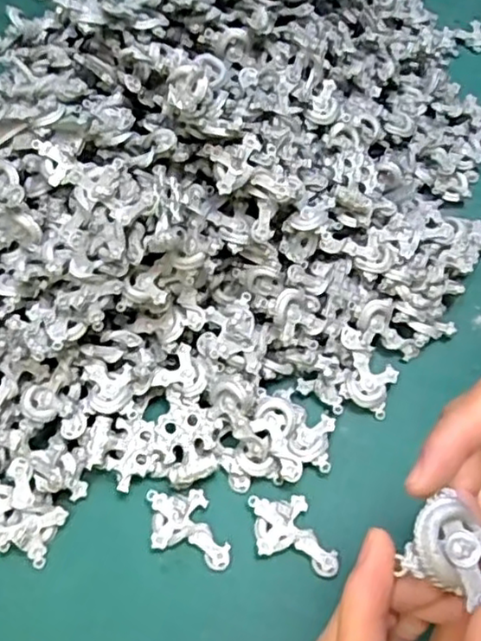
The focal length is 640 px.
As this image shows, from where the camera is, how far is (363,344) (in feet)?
1.21

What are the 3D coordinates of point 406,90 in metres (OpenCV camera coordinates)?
(0.128, -0.178, 0.480)

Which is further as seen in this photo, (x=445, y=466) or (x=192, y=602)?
(x=192, y=602)

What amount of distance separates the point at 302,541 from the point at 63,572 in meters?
0.12

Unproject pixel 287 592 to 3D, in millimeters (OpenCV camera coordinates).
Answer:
(23, 127, 317)

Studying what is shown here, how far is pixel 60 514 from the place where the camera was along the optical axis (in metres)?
0.34

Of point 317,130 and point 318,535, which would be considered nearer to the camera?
point 318,535

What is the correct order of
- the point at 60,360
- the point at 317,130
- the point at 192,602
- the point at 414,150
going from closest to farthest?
the point at 192,602, the point at 60,360, the point at 317,130, the point at 414,150

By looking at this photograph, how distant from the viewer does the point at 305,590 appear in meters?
0.32

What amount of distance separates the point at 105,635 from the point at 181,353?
0.454ft

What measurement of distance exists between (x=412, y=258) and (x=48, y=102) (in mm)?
227

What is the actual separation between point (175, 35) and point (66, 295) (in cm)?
17.3

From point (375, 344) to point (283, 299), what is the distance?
6.7 centimetres

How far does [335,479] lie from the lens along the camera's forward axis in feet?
1.13

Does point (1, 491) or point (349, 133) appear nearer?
point (1, 491)

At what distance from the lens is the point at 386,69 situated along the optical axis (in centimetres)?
45.2

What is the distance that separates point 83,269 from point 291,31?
20.5cm

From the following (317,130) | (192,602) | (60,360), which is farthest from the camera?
(317,130)

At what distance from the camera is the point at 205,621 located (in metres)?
0.31

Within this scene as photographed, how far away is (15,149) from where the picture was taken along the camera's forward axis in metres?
0.36

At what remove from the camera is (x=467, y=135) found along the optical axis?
46.5 centimetres

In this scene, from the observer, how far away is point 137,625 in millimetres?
314

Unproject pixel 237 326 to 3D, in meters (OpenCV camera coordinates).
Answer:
(-0.002, 0.003, 0.353)
